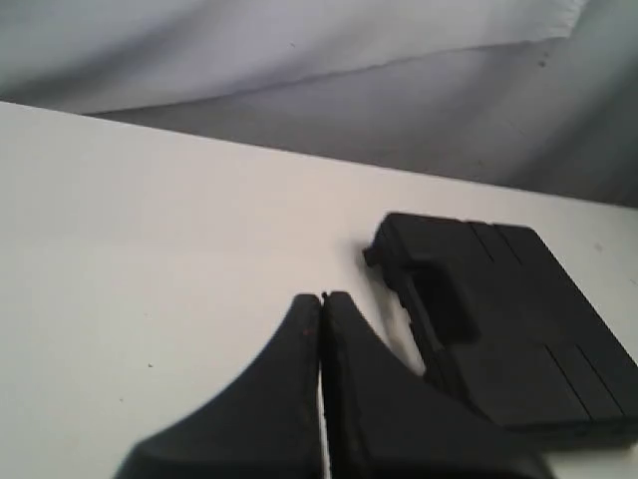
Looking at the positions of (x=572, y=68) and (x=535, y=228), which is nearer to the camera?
(x=535, y=228)

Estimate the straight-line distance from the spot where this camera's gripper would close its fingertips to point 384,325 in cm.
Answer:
40.5

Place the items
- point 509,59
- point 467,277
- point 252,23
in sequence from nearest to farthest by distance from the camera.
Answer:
point 467,277 → point 252,23 → point 509,59

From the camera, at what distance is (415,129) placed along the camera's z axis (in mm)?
1077

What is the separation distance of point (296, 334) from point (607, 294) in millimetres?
714

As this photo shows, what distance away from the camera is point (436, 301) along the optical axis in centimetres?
51.1

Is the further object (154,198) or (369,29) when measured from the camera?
(369,29)

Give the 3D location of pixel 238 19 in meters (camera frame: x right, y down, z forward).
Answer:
(-0.132, -0.333, 0.832)

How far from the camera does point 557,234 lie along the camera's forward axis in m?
0.772

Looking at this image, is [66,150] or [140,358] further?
[66,150]

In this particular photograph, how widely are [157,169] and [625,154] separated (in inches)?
45.77

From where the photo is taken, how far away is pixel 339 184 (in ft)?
2.300

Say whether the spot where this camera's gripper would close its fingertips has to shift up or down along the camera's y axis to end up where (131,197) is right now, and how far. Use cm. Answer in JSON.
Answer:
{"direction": "up", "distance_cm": 5.5}

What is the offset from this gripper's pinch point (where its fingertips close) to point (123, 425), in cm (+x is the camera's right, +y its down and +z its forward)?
(-14.4, 12.0, 24.3)

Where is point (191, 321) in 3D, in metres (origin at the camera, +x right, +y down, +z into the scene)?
(-0.114, 0.095, 0.448)

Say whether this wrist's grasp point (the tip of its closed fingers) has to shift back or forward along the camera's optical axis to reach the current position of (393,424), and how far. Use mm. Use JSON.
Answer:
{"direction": "back", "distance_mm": 57}

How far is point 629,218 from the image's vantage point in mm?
890

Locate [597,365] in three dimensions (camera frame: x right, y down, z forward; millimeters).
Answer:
(262, 139, 464)

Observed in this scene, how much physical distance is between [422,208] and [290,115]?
393 millimetres

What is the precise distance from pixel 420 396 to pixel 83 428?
1.171 feet

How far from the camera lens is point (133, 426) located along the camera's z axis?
36.4cm

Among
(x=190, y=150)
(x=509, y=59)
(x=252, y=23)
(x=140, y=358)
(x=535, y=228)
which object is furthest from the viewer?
(x=509, y=59)

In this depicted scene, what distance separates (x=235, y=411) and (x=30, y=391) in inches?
14.60

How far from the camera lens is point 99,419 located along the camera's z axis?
361 mm

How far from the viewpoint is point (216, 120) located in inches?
37.94

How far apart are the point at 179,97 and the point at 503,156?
749mm

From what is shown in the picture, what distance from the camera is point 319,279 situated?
53.6 centimetres
